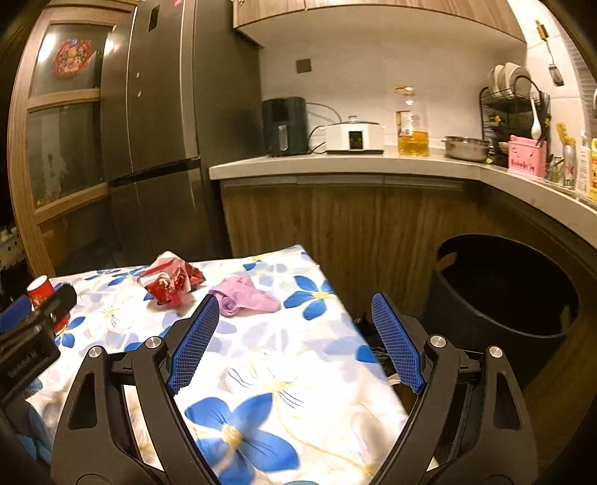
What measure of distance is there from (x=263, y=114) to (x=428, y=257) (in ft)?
3.210

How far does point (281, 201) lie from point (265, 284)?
0.502m

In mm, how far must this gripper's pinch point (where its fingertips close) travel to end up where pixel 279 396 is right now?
114

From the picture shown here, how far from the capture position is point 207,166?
0.813 meters

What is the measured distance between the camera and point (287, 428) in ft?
0.443

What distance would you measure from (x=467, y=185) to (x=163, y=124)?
110.2cm

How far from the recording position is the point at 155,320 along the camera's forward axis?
0.250m

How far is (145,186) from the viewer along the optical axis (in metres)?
0.801

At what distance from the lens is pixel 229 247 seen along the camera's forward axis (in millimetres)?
976

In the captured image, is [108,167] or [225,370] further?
[108,167]

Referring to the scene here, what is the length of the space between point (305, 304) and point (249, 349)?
106mm

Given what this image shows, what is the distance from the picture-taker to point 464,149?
0.789 metres

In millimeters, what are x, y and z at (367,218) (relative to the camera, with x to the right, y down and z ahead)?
(243, -67, 745)

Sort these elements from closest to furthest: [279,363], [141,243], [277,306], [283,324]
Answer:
[279,363] < [283,324] < [277,306] < [141,243]

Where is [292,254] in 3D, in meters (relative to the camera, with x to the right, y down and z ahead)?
(-0.007, 0.034, 0.447)

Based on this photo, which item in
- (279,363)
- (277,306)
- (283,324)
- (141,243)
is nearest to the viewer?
(279,363)

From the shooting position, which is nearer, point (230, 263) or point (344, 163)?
point (230, 263)

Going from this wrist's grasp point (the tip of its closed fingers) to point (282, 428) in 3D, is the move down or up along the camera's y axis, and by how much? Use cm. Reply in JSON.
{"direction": "down", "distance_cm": 11.8}

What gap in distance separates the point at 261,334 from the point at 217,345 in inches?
2.10

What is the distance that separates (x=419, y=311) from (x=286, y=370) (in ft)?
2.786

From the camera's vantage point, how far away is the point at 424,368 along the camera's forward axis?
0.061 m

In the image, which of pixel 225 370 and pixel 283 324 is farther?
pixel 283 324

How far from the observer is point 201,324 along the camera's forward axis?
3.58 inches

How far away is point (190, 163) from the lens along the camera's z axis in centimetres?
72.7

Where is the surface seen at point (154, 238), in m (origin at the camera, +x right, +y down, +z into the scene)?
(-0.650, 0.003, 0.900)

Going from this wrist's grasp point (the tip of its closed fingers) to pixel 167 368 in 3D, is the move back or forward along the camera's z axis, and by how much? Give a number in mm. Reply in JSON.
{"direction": "back", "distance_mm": 68}

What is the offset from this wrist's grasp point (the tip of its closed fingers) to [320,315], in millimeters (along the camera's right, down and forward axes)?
(30, 64, 151)
